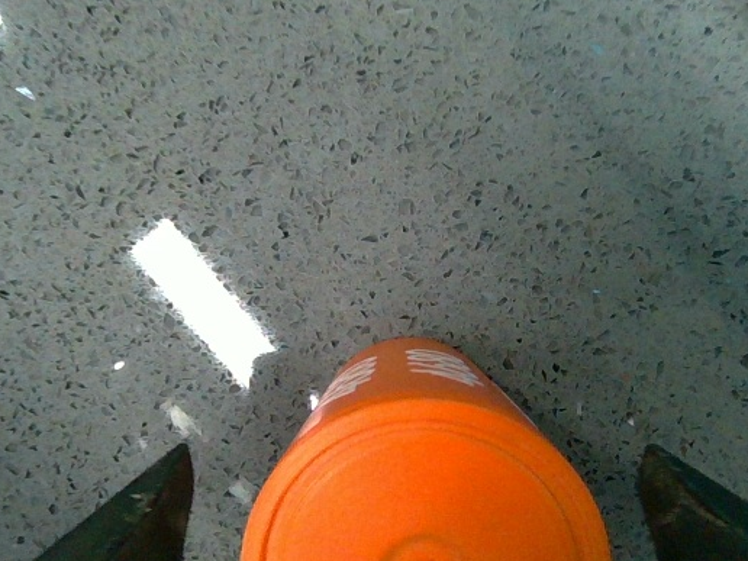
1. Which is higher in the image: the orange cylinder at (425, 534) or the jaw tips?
the jaw tips
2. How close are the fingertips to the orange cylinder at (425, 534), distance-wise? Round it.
3 cm
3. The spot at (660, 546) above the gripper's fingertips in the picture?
no
